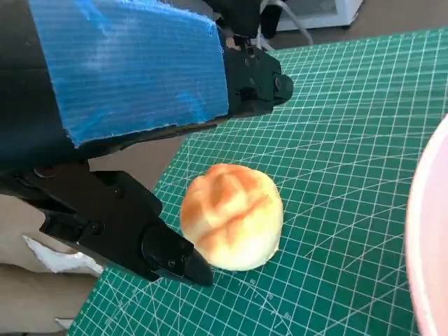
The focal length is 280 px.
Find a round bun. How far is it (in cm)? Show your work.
Pixel: (232, 206)
Edge pixels: (221, 267), (242, 166)
Size in the image = sqrt((242 - 221)^2 + (267 - 166)^2) = 103 px
True size ≈ 6.8 cm
Distance from the camera = focal length * true size / size in the image = 280 * 6.8 / 103 = 18.5 cm
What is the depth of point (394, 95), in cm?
22.3
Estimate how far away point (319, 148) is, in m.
0.23
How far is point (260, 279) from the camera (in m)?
0.19
